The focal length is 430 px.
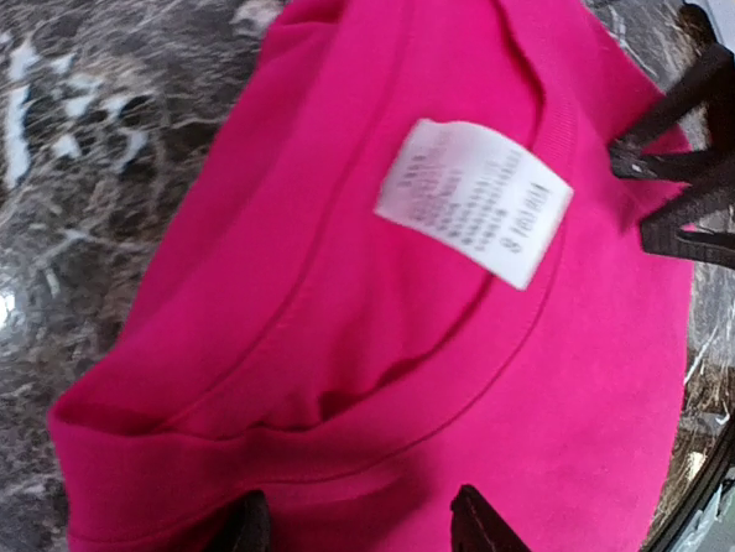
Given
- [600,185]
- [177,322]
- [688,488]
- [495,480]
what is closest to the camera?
[177,322]

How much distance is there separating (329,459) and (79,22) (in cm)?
12.9

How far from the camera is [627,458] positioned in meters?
0.142

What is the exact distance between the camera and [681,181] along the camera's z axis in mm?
154

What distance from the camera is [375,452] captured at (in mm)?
98

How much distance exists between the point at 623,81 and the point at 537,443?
0.548 ft

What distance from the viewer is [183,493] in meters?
0.077

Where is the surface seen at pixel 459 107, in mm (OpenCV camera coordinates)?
(28, -50, 117)

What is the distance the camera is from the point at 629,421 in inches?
5.64

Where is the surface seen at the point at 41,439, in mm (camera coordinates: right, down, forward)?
(-78, 39, 75)

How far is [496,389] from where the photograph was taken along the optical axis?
0.374 ft

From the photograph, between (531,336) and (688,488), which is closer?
(531,336)

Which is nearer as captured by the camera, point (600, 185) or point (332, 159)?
point (332, 159)

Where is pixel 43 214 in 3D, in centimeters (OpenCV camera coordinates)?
(-7.5, -1.5, 7.8)

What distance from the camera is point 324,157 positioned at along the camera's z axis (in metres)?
0.092

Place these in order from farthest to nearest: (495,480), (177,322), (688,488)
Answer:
(688,488)
(495,480)
(177,322)

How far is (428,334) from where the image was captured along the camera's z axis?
105mm

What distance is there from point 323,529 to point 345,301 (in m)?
0.058

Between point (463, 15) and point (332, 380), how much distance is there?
121 mm

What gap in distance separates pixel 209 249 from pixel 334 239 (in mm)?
27

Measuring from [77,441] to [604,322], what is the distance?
163mm

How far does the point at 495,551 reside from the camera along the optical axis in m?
0.063

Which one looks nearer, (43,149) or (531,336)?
(43,149)
